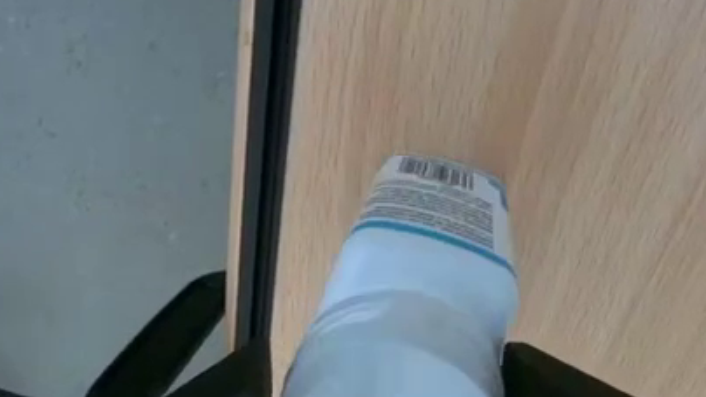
From the camera's angle, does the black edge rail at pixel (269,139) head right if it's pushed away from the teal-striped label at pixel (434,210)?
(A) no
(B) yes
Answer: (A) no
In a left-right mirrored copy of the photo, which side of the teal-striped label at pixel (434,210) is the black edge rail at pixel (269,139) on, left or right?
(A) left
(B) right
Answer: (B) right
